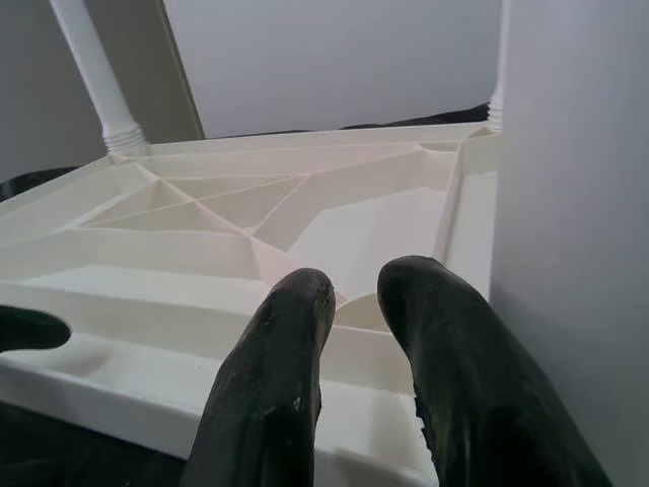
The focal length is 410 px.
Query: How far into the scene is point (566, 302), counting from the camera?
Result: around 7.8 centimetres
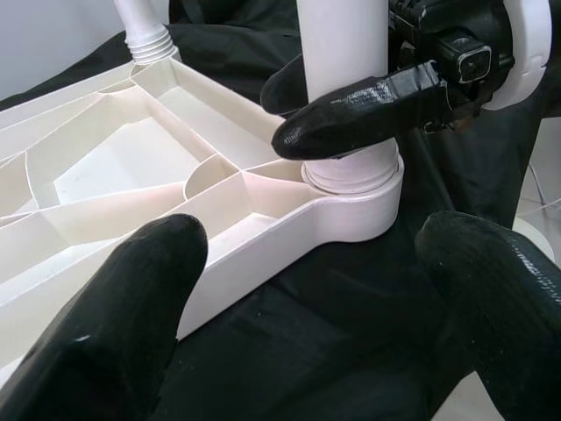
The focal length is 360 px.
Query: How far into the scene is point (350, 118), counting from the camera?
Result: around 10.7 centimetres
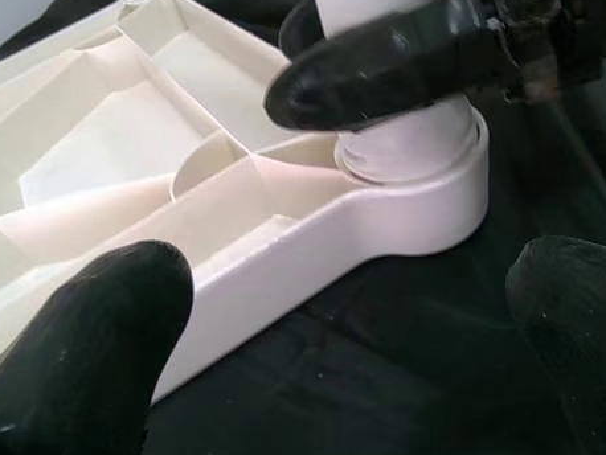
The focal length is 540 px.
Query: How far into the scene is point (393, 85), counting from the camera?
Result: around 11.2 centimetres
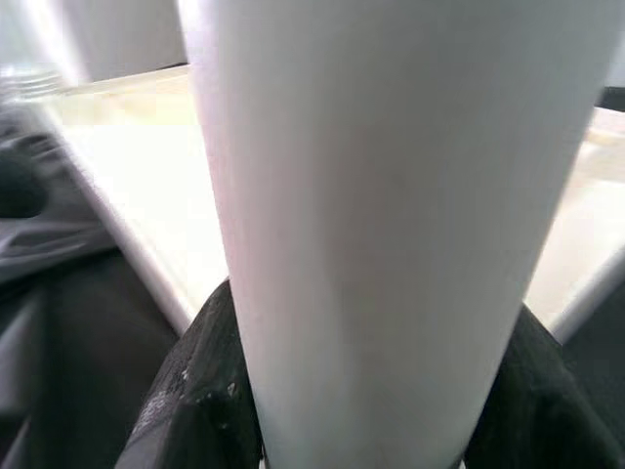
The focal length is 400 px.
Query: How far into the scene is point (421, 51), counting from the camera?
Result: around 4.1 centimetres
